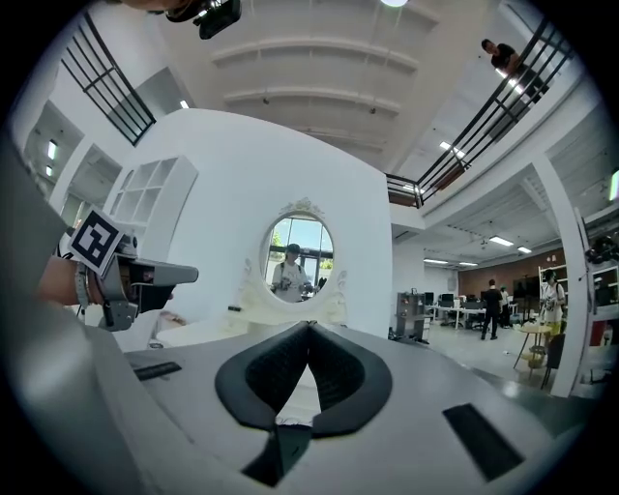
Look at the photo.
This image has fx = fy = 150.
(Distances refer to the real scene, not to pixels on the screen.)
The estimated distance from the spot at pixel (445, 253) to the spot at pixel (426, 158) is three hundred twenty-one centimetres.
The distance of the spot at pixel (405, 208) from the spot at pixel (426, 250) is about two hundred thirty-five centimetres.
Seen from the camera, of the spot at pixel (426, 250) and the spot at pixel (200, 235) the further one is the spot at pixel (426, 250).
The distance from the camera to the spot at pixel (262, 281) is eighty-one centimetres.
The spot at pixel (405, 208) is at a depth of two hundred seventy centimetres.
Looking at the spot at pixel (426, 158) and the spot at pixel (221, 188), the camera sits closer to the spot at pixel (221, 188).
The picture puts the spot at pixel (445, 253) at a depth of three hundred eighty-two centimetres.
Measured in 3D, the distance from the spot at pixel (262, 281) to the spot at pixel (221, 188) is seventy-nine centimetres.
